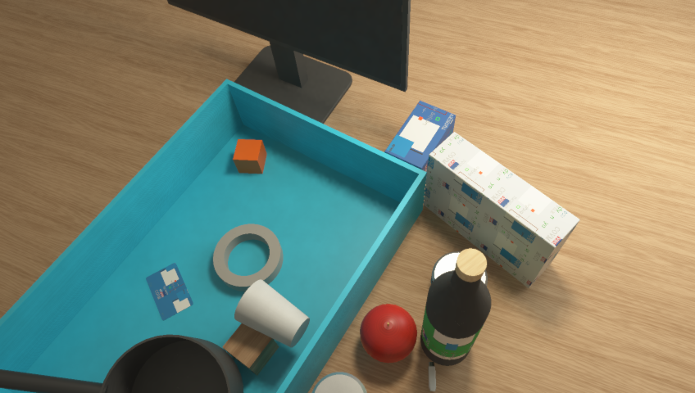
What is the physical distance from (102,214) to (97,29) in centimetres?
60.6

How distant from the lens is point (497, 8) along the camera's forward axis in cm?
114.3

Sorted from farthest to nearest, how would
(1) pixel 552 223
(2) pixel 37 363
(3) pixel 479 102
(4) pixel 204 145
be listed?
(3) pixel 479 102, (4) pixel 204 145, (2) pixel 37 363, (1) pixel 552 223

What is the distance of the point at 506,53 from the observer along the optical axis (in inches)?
42.33

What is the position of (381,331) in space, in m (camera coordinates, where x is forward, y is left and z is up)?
(0.731, -0.047, -0.188)

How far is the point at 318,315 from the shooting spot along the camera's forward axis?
0.824 metres

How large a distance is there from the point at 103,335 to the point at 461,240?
59.7cm

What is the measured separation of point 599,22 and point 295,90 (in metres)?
0.653

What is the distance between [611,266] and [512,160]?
0.797 ft

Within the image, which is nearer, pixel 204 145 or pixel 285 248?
pixel 285 248

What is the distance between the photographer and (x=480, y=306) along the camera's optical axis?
0.600m

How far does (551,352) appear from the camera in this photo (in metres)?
0.773

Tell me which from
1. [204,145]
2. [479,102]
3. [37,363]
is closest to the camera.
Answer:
[37,363]

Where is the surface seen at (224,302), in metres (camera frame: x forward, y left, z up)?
(0.846, 0.199, -0.171)

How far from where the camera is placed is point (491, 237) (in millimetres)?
805

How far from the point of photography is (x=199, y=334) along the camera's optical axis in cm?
82.2

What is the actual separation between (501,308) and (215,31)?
2.759 ft

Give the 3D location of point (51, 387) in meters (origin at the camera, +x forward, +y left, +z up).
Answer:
(0.662, 0.374, -0.242)

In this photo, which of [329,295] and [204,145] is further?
[204,145]

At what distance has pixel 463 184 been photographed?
761mm

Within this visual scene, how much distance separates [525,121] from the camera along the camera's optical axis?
0.986m

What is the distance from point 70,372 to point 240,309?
0.309 metres

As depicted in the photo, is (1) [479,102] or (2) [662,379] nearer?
(2) [662,379]
